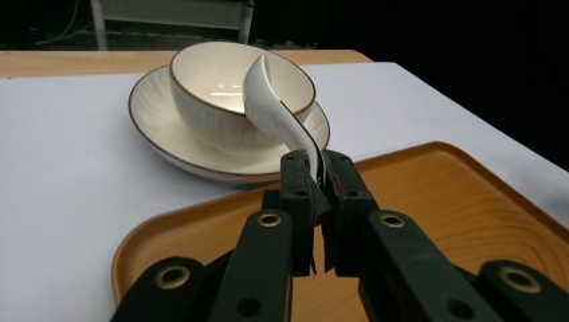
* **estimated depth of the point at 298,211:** 8.0 cm
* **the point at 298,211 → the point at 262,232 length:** 1.5 cm
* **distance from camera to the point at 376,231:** 6.8 cm
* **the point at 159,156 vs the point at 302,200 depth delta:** 19.2 cm
